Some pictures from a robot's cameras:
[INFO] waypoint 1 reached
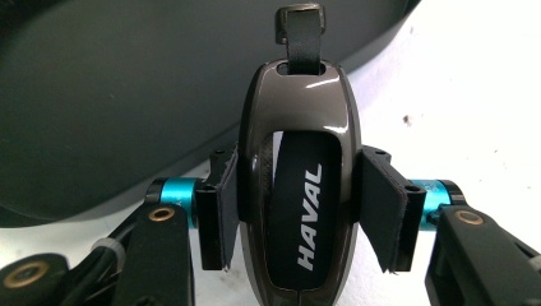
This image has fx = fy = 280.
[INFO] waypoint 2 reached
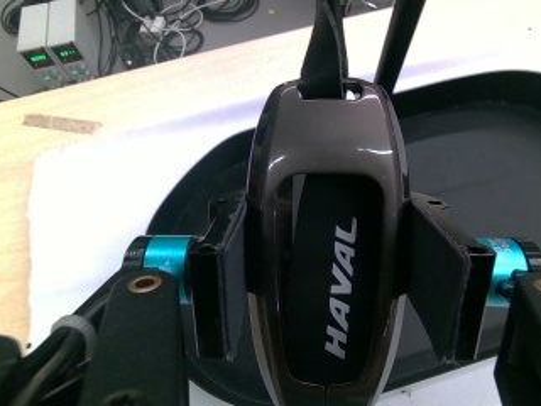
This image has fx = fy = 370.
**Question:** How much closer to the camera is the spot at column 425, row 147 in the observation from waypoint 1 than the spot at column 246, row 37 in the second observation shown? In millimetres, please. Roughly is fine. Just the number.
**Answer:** 1078

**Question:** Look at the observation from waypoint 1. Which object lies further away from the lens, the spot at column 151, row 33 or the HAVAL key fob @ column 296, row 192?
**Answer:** spot at column 151, row 33

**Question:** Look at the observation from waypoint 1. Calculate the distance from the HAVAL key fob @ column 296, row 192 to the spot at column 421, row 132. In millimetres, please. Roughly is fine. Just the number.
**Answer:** 110

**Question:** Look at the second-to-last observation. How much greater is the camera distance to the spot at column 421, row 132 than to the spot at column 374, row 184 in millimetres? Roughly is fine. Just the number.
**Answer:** 79

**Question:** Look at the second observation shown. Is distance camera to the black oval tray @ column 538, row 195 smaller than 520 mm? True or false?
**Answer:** True.

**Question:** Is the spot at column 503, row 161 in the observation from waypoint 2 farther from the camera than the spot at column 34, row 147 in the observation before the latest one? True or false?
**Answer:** True.

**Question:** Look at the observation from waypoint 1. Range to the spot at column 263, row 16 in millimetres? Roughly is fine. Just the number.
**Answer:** 170

